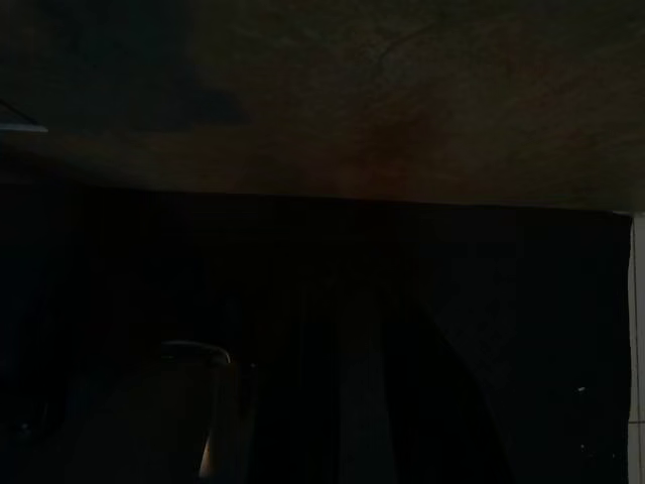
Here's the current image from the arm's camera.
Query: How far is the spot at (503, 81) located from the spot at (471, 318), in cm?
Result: It's about 50.3 centimeters.
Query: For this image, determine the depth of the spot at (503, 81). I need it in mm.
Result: The depth is 242 millimeters.
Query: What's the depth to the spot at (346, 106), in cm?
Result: The spot at (346, 106) sits about 28.7 centimeters away.
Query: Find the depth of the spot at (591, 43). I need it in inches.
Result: Somewhere near 8.1 inches.
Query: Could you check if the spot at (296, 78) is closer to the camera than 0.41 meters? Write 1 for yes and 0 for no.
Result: 1
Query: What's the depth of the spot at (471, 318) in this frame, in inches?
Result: 26.4 inches from the camera.
